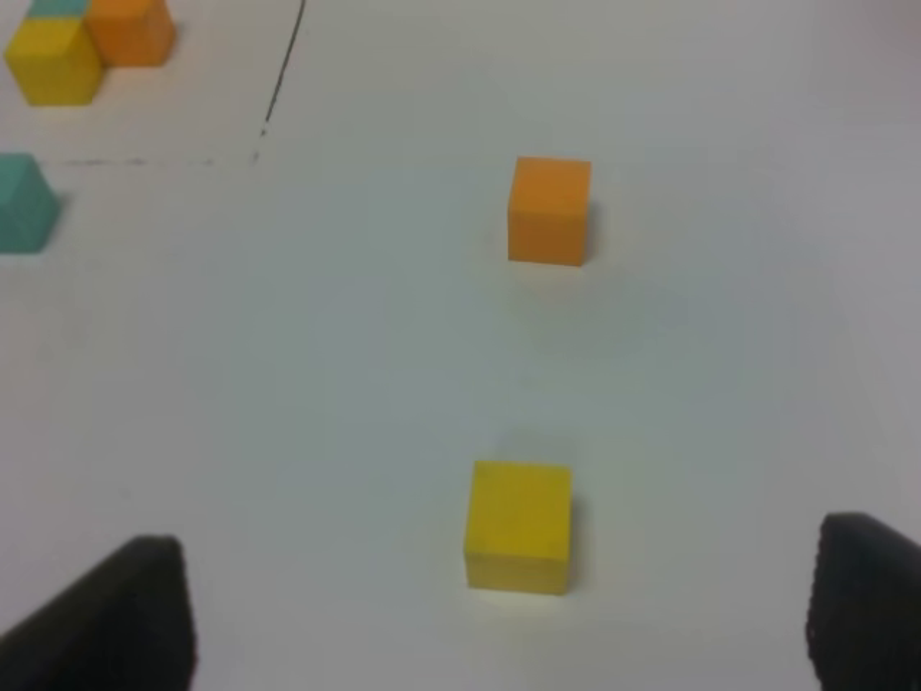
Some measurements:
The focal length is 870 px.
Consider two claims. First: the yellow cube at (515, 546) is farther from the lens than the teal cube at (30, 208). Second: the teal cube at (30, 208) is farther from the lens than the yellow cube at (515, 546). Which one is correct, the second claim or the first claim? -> the second claim
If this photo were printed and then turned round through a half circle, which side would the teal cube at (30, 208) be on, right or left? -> right
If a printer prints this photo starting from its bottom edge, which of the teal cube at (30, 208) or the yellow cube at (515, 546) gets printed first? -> the yellow cube
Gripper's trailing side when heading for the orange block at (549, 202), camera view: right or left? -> left
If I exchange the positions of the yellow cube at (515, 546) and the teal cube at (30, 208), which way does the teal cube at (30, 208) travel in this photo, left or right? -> right
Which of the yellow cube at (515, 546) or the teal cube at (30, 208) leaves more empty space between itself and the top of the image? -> the yellow cube
